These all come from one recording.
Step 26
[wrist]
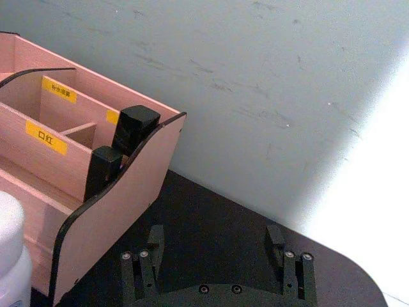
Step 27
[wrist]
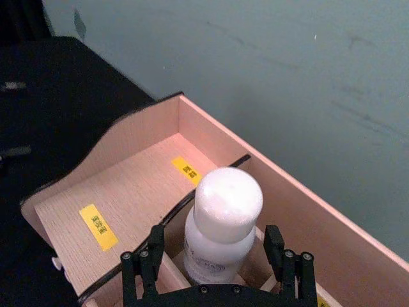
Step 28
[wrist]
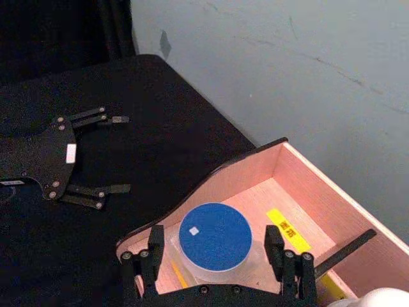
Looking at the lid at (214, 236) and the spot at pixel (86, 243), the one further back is the spot at pixel (86, 243).
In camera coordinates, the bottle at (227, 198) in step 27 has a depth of 12.5 centimetres.
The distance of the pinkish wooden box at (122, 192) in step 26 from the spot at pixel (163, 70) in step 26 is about 24.0 centimetres.
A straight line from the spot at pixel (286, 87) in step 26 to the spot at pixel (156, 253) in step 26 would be 30.6 centimetres long.
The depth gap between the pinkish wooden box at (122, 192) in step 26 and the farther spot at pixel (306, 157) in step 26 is 15.5 centimetres.
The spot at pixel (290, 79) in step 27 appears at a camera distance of 27.4 centimetres.
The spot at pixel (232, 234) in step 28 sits 17.8 centimetres from the camera.
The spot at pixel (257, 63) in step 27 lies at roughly 29.4 centimetres from the camera.
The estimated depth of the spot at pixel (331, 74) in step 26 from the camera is 34.0 centimetres.
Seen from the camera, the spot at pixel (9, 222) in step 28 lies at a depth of 33.5 centimetres.
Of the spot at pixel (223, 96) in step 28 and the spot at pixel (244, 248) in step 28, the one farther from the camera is the spot at pixel (223, 96) in step 28.
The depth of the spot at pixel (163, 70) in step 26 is 40.3 centimetres.
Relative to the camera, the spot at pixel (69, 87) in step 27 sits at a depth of 51.1 centimetres.
